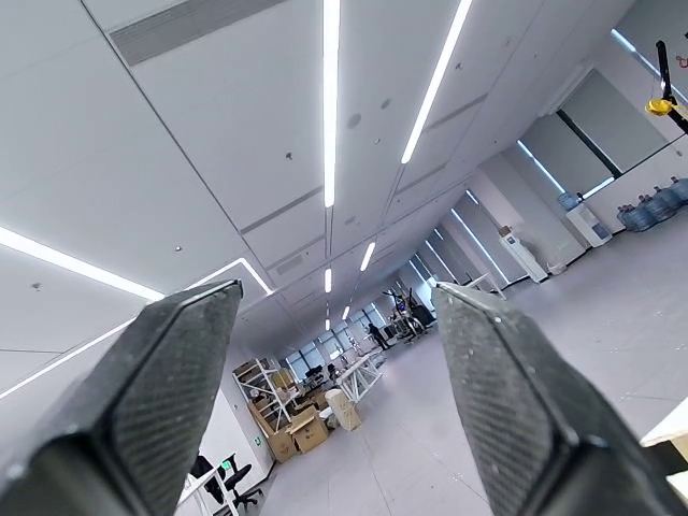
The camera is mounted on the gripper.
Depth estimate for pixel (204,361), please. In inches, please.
3 in
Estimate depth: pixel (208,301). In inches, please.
3 in
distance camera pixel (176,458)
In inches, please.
3 in
